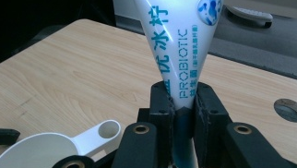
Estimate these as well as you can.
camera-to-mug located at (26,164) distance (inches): 8
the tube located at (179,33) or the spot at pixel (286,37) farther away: spot at pixel (286,37)
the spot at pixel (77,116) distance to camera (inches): 13
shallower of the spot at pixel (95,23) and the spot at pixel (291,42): spot at pixel (95,23)
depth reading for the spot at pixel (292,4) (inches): 41
